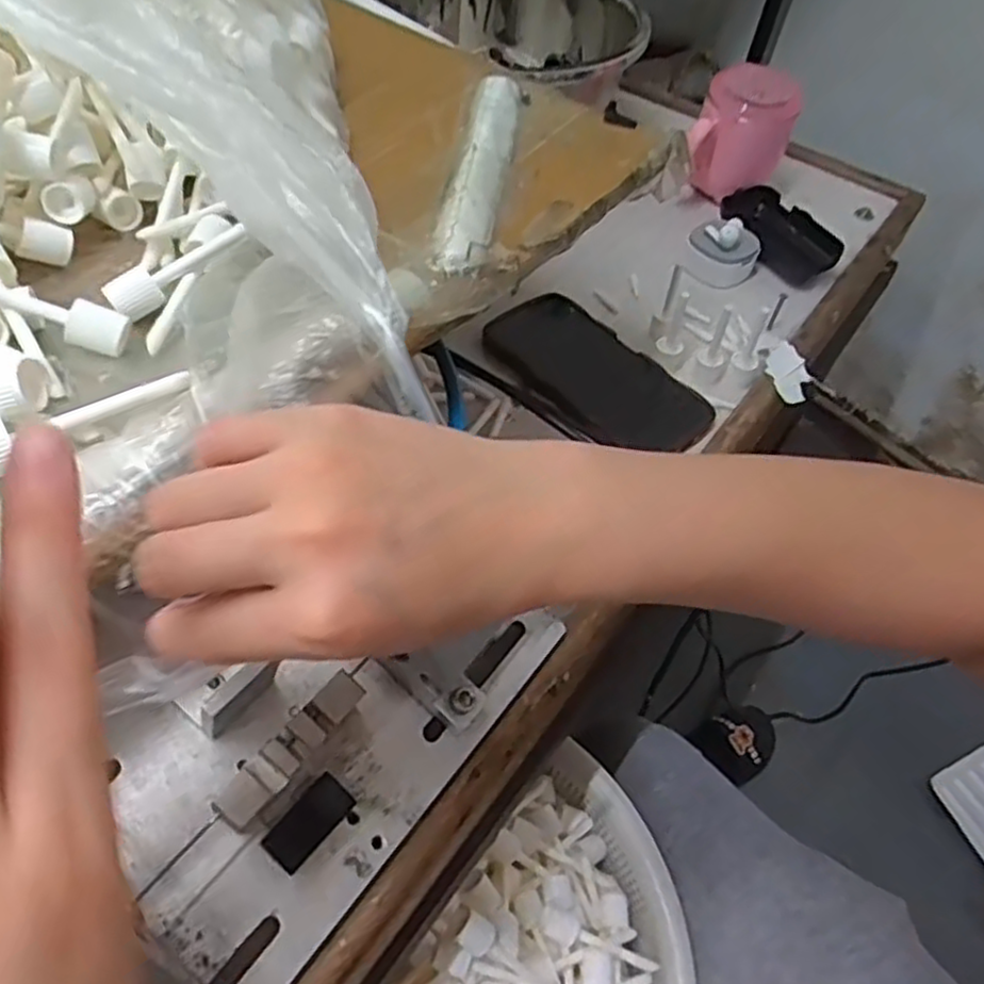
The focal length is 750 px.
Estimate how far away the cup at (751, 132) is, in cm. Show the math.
Edges: (771, 67), (712, 200)
True size across the line of sight ≈ 12.8 cm
Size in the image = √((771 - 712)² + (200 - 67)²) = 145 px
Distance from the camera = focal length · true size / size in the image = 750 · 12.8 / 145 = 66.2 cm
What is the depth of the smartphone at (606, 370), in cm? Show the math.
Edges: (498, 315), (684, 451)
True size across the line of sight ≈ 16.3 cm
Size in the image = √((684 - 498)² + (451 - 315)²) = 230 px
Distance from the camera = focal length · true size / size in the image = 750 · 16.3 / 230 = 53.2 cm
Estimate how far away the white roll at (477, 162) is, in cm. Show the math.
Edges: (506, 76), (451, 275)
True size across the line of sight ≈ 10.8 cm
Size in the image = √((506 - 451)² + (275 - 76)²) = 206 px
Distance from the camera = focal length · true size / size in the image = 750 · 10.8 / 206 = 39.3 cm
